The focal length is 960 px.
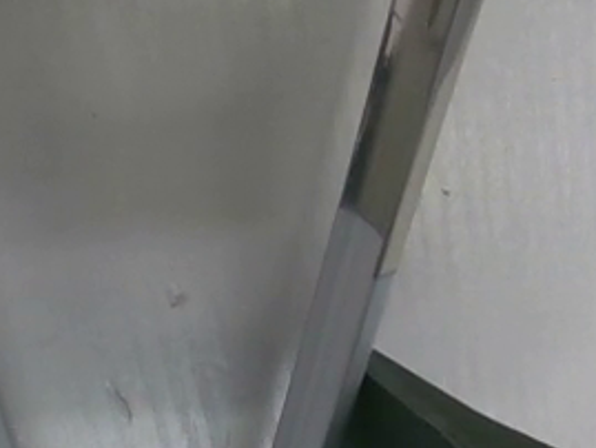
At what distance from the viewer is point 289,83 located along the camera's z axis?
13.6cm

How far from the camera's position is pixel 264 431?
158 mm

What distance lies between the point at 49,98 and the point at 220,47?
2.5 centimetres

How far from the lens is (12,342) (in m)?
0.144

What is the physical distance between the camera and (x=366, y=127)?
0.141 meters

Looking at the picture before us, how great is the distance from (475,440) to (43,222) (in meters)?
0.067

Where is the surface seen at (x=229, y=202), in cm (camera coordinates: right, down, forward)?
(-1.1, -0.3, 14.2)

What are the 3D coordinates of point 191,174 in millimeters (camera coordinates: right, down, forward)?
(-16, -7, 139)

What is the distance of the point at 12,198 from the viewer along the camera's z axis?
0.135 meters

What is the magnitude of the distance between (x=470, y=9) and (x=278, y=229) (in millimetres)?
40

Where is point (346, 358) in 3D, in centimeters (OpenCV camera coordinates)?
(0.7, 2.1, 15.0)

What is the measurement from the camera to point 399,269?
151 mm

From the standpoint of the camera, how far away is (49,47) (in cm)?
12.8

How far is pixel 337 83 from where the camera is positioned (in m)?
0.138

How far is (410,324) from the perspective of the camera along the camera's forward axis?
155 mm
